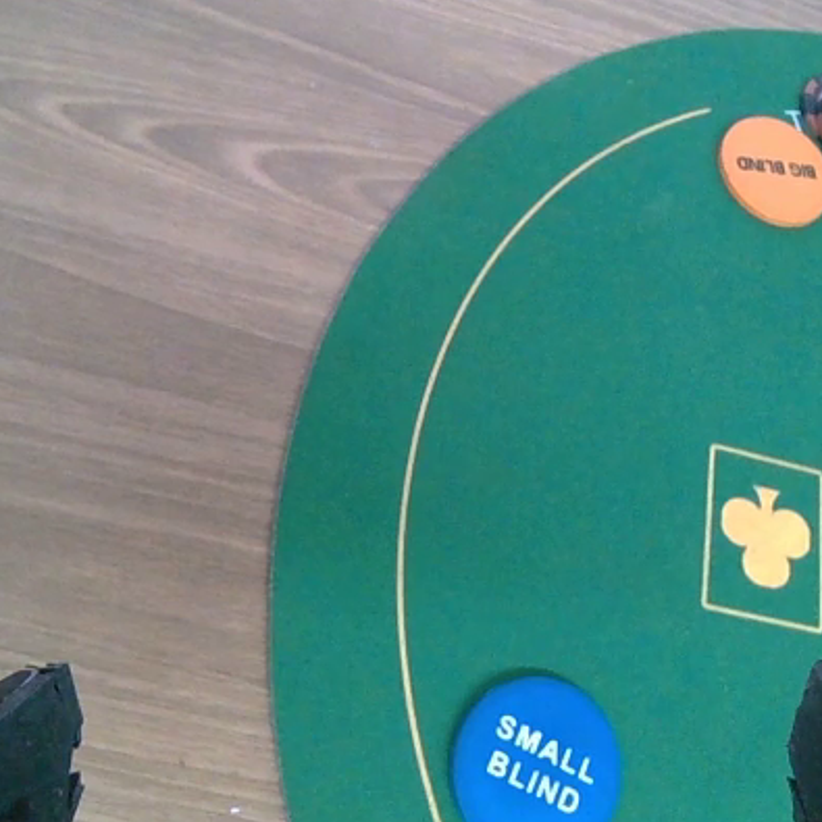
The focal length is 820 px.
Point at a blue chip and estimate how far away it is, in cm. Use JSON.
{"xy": [537, 773], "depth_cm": 22.3}
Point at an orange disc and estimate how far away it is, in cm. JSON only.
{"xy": [773, 167], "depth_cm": 31.8}
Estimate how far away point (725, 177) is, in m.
0.313
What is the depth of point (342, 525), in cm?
23.7
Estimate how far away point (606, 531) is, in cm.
25.5
